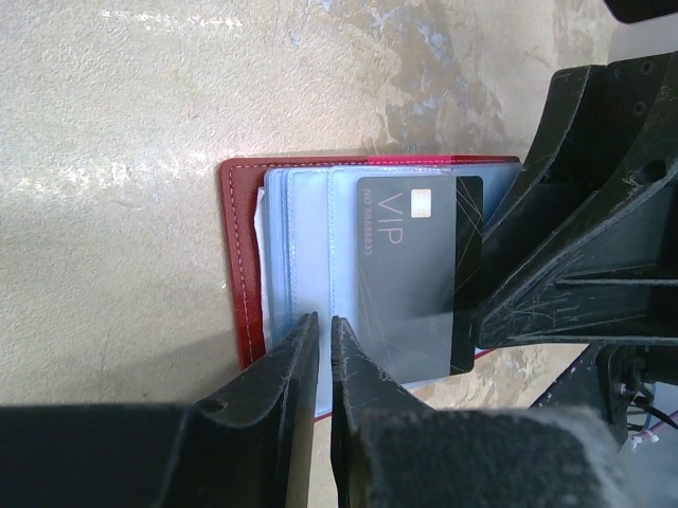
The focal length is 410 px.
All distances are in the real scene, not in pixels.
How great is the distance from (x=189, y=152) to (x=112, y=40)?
36mm

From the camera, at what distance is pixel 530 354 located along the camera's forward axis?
0.935 feet

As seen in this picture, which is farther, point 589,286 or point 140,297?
point 589,286

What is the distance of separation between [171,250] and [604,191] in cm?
14.7

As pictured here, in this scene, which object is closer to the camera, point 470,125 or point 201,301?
point 201,301

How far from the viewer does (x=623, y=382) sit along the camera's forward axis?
0.374m

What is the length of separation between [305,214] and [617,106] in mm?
137

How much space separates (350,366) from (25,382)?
86mm

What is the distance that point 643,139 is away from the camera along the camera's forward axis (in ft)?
0.455

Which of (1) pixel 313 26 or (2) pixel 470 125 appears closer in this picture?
(1) pixel 313 26

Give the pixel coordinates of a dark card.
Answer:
(418,270)

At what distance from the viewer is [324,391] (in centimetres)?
15.9

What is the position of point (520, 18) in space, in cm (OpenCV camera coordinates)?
(11.0, -15.1, 25.7)

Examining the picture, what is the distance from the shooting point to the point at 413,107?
0.648 ft

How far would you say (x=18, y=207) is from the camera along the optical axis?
105 millimetres

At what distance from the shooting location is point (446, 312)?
0.171 meters

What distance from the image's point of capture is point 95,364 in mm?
117

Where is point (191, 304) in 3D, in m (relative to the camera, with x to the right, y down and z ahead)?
(-0.050, 0.015, 0.134)
